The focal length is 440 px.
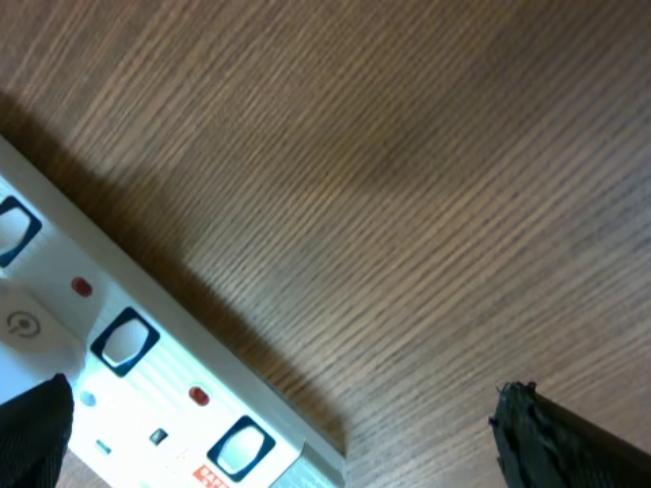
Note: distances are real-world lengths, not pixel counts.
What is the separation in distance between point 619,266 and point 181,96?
5.85 inches

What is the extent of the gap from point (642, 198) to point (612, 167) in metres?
0.013

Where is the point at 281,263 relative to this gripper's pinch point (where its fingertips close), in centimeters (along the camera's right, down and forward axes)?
(-0.7, -2.8, 6.1)

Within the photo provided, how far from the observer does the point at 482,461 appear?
16.6 cm

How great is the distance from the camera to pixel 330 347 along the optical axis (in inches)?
6.35

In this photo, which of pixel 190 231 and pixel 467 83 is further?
pixel 190 231

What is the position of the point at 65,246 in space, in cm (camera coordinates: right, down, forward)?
(-8.8, 0.1, 14.1)

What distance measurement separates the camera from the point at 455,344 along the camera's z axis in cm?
15.5

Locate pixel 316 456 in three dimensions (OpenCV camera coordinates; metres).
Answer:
(-0.003, 0.077, 0.159)

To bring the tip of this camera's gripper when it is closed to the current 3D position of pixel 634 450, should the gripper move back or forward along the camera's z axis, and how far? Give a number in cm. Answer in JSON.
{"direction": "back", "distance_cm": 2.5}

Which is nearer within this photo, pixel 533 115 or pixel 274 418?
pixel 533 115

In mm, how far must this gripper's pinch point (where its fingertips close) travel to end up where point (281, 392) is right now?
78

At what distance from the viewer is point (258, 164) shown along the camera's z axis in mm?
147

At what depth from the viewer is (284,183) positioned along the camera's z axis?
0.483ft

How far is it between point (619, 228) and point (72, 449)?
202 mm

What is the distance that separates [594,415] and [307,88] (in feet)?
0.474

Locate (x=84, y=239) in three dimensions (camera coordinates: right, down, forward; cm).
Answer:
(-8.4, -0.2, 14.6)

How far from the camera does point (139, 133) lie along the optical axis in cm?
14.9

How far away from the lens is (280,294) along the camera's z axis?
0.519 ft

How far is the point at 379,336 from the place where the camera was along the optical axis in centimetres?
15.8

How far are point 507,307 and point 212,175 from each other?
10.8 cm

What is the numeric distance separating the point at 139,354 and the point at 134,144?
0.074m

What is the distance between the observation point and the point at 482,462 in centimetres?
16.6

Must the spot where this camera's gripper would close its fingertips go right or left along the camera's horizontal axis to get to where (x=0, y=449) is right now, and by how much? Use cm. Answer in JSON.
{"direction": "left", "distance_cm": 4.4}
